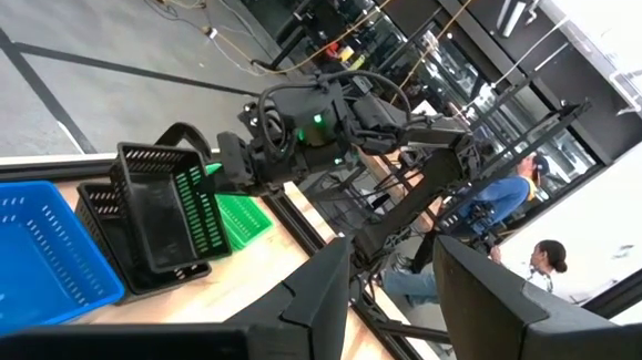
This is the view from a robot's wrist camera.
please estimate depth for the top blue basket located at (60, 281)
368 millimeters.
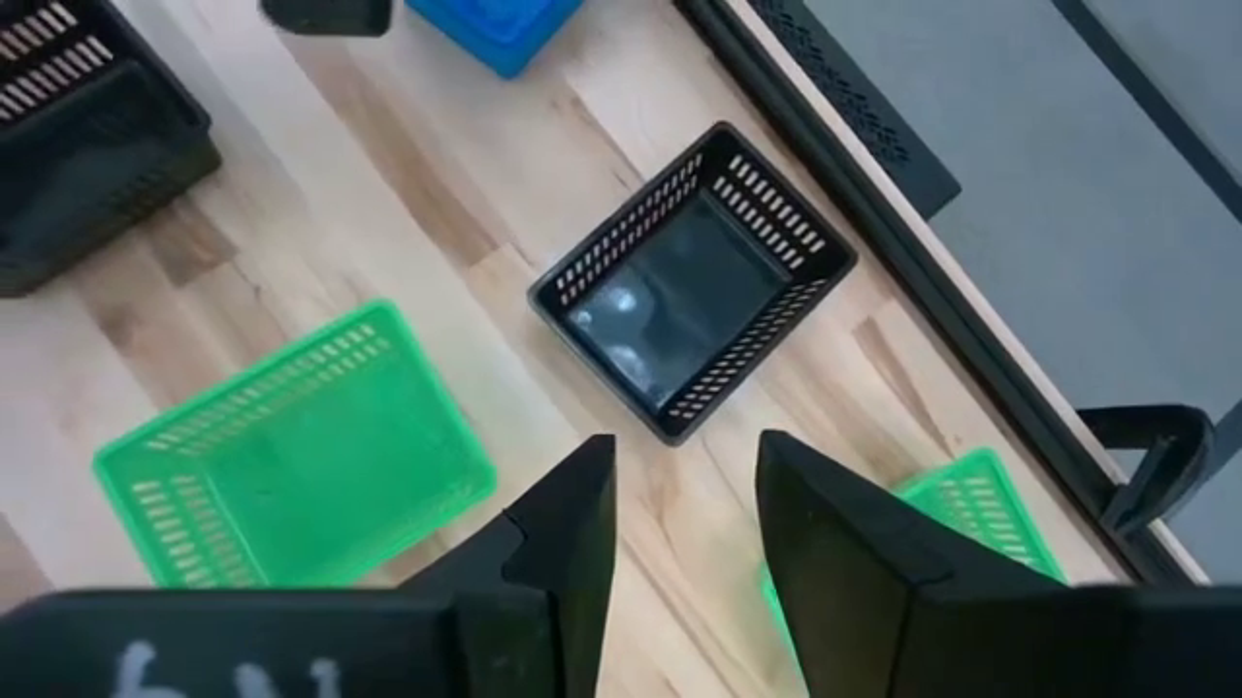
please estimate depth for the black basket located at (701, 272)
407 millimeters.
